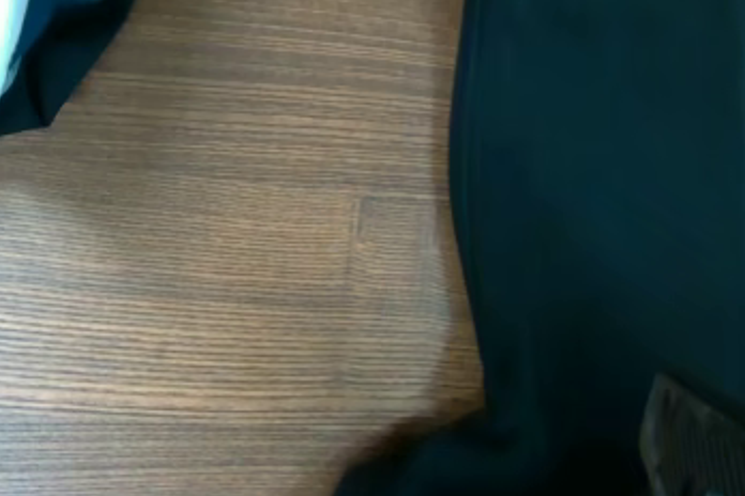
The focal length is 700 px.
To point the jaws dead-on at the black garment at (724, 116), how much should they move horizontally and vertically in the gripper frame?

Shift 21.1 cm to the right and 6.4 cm down.

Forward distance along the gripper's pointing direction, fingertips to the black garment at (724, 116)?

25.9 cm or so.

